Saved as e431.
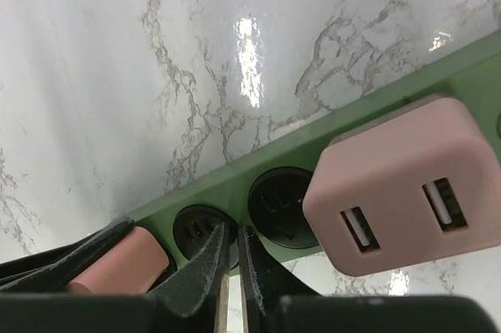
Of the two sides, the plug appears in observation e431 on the right.
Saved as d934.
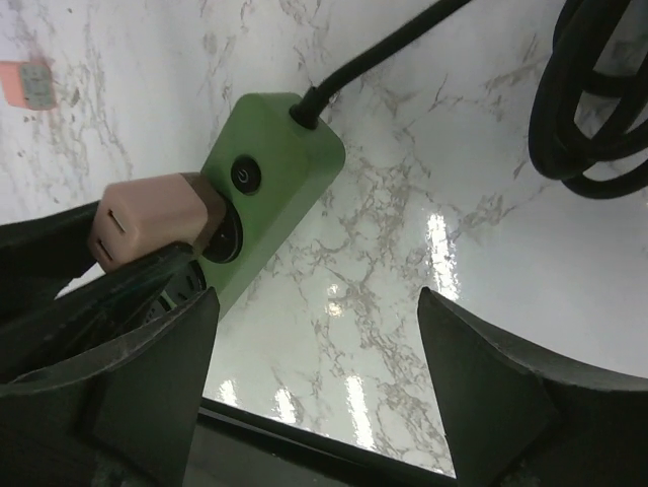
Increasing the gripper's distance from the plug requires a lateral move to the right.
